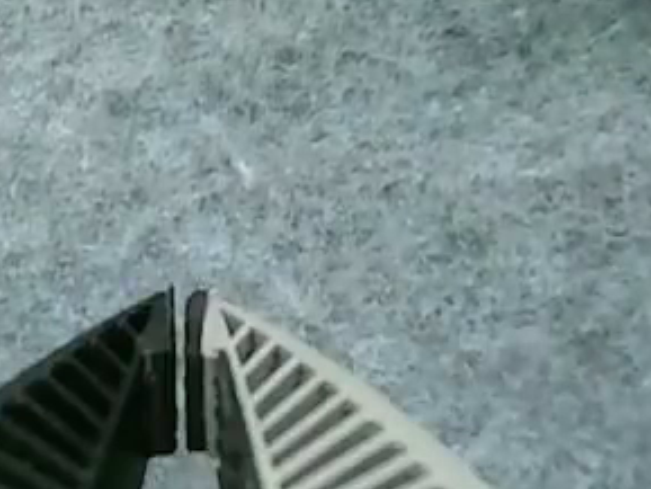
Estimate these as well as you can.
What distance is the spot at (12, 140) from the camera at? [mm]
Around 142 mm.
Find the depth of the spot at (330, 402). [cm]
That's 10.5 cm.
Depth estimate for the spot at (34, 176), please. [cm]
It's about 14.2 cm away.
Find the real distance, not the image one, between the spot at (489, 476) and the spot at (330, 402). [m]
roughly 0.043 m
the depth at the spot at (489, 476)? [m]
Somewhere near 0.139 m.
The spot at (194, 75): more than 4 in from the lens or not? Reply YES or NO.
YES.
